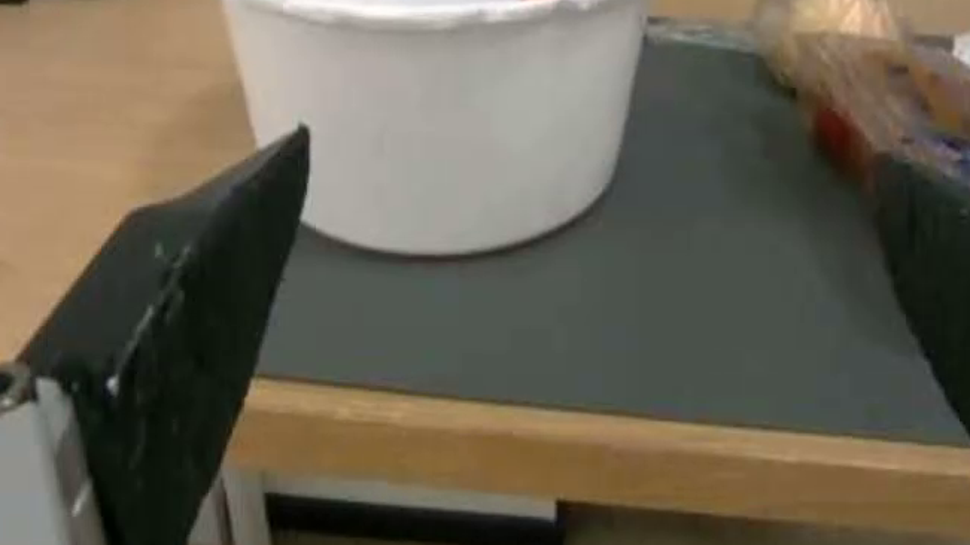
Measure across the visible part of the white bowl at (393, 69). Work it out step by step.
Physical span ≈ 18.5 cm
Edge pixels: (239, 69), (634, 69)
Apparent span = 634 − 239 = 395 px
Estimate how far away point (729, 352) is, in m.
0.306
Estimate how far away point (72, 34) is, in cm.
55.8
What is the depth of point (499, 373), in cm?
29.8
